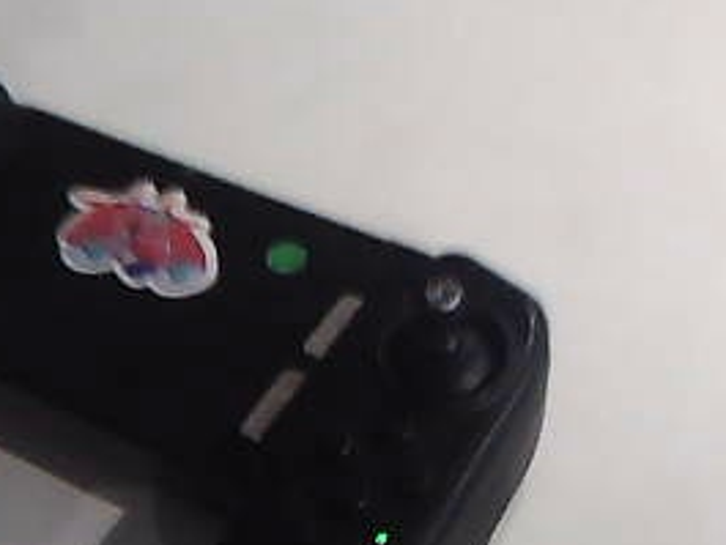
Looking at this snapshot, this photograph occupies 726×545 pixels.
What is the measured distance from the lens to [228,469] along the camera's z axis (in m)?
0.268

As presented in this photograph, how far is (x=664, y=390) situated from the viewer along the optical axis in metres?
0.309

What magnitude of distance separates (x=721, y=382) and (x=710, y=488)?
0.031 meters

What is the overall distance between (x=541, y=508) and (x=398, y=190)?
4.48 inches

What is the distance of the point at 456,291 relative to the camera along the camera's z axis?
29.0cm

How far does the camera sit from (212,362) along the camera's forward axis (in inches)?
11.41

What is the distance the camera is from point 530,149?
0.373 m

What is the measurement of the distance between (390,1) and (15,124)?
14.8 centimetres

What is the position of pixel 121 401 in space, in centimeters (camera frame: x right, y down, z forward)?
(-5.4, 2.9, 28.4)

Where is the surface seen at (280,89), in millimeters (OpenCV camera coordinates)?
(-27, -60, 402)

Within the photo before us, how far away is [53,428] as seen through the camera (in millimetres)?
292

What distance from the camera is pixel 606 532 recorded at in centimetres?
28.3

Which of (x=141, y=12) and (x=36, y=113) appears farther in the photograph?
(x=141, y=12)

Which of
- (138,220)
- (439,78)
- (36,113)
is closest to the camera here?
(138,220)

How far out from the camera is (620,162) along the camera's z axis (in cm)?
36.6

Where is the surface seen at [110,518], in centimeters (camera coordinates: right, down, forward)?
(-5.9, 5.7, 29.8)

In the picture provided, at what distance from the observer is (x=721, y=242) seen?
340 millimetres

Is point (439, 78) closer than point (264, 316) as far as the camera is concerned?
No

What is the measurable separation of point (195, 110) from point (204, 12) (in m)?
0.054

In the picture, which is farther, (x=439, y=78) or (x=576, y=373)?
(x=439, y=78)

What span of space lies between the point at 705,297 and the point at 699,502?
2.50 inches

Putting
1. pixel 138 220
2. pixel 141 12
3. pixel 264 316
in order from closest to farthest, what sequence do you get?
pixel 264 316 < pixel 138 220 < pixel 141 12

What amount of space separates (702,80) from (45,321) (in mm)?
215
